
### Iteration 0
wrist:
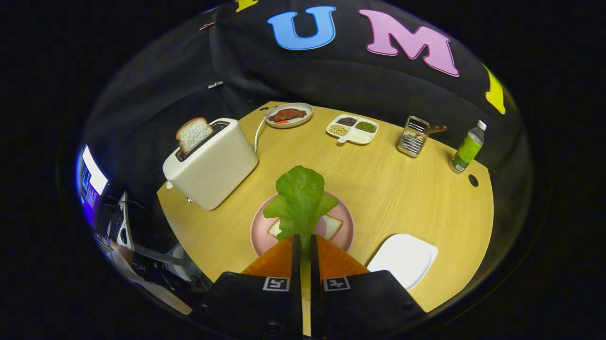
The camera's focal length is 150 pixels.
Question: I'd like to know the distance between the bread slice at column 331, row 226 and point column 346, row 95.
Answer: 23.5 inches

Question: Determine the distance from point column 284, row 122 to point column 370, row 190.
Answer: 17.0 inches

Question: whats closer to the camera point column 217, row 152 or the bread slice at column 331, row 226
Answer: the bread slice at column 331, row 226


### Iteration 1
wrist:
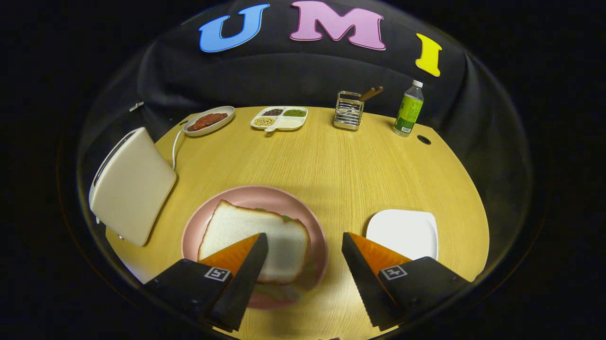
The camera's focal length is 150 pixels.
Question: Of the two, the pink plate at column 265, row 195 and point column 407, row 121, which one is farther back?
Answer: point column 407, row 121

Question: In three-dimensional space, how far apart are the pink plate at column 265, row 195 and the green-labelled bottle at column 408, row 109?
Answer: 17.3 inches

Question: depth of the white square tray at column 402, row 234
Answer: 7.7 inches

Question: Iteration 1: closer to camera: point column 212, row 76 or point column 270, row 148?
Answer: point column 270, row 148

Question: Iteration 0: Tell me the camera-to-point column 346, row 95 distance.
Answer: 22.1 inches

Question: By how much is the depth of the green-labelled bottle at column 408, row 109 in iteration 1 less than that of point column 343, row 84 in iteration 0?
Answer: 7.9 inches

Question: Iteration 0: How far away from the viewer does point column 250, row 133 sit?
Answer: 22.3 inches

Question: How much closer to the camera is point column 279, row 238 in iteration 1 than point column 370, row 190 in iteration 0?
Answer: 7.3 inches

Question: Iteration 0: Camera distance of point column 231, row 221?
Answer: 12.9 inches

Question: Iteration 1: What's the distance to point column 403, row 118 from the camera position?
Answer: 14.2 inches

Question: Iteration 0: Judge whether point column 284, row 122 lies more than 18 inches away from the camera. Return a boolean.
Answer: true

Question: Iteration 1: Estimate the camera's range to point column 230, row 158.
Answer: 12.8 inches

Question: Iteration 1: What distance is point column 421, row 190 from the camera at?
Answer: 10.1 inches

